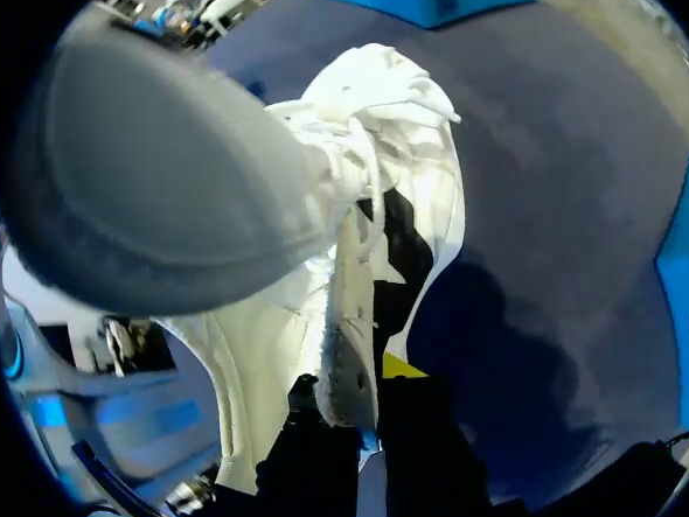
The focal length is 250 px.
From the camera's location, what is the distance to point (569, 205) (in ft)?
0.495

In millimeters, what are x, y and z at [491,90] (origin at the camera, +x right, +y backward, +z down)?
(150, -183, -184)

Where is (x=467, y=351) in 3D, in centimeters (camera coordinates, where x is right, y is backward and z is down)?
(10.4, -18.0, 8.1)

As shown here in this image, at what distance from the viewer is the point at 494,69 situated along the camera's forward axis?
18.0 cm

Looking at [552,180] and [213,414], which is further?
[213,414]

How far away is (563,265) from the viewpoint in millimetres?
152

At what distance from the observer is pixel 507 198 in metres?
0.176

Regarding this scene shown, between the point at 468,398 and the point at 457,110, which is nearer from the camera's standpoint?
the point at 468,398

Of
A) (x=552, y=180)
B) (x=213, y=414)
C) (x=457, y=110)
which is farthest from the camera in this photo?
(x=213, y=414)

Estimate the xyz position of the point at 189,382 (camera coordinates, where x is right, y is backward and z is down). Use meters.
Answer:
(-0.269, -0.317, 0.204)

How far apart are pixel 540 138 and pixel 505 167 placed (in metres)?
0.060

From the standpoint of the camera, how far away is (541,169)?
16.3 cm

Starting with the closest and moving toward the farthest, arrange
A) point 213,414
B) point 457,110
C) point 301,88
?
1. point 457,110
2. point 301,88
3. point 213,414

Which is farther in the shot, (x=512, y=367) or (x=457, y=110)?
(x=457, y=110)

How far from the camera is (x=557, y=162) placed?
15.6 cm

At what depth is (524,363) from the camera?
0.158m

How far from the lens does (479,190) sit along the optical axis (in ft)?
0.612

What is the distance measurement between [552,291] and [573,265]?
0.033 meters

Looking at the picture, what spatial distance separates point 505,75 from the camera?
17.6 cm

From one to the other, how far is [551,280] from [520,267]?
0.035m

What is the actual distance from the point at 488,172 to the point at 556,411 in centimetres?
24.7

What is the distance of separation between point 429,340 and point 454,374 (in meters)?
0.041

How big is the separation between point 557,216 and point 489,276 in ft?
0.294
